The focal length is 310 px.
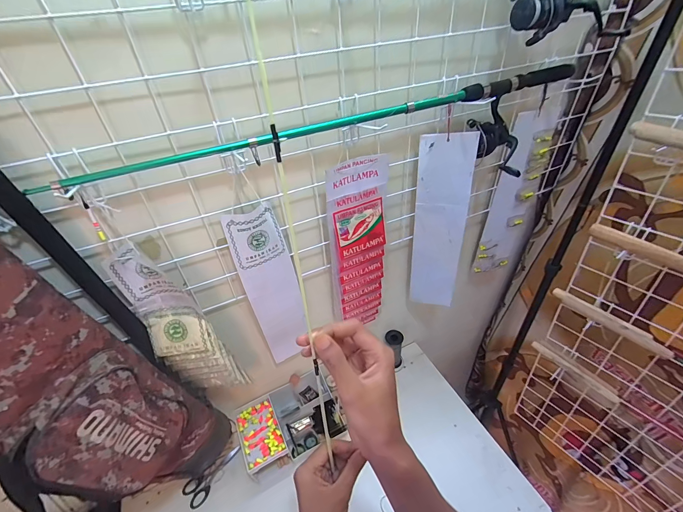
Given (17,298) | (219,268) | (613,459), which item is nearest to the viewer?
(17,298)

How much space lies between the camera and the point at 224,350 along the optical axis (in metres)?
0.553

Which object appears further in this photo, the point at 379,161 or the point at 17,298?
the point at 379,161

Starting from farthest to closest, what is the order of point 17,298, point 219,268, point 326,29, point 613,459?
point 613,459
point 219,268
point 326,29
point 17,298

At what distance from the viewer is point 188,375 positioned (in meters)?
0.569

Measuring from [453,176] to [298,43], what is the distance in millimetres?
332

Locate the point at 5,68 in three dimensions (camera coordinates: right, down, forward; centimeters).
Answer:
(-32.3, -18.0, 30.2)

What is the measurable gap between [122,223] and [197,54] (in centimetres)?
23.3

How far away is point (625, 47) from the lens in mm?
593

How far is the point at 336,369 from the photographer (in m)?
0.289

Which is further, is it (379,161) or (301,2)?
(379,161)

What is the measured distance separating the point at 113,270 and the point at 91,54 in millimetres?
256

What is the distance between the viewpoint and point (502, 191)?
2.270ft

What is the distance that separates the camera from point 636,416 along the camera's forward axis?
72.4 cm

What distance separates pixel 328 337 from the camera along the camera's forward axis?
29.7 cm

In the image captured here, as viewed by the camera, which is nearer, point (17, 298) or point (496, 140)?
point (17, 298)

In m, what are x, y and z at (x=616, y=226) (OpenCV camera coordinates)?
(0.508, -0.054, 0.578)

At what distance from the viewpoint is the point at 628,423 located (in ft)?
2.446

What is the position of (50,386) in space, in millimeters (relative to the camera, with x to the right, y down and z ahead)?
(-350, 157, 378)

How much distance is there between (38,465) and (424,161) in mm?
680

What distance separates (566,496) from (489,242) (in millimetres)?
874

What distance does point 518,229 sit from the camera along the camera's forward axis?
781mm

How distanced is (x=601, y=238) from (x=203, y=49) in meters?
0.699
